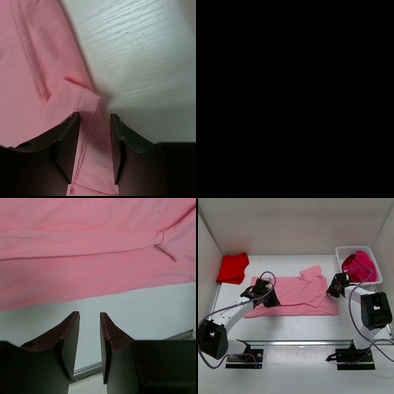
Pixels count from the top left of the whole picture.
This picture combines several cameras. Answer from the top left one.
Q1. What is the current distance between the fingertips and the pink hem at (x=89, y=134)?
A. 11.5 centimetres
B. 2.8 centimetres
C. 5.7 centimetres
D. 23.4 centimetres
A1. B

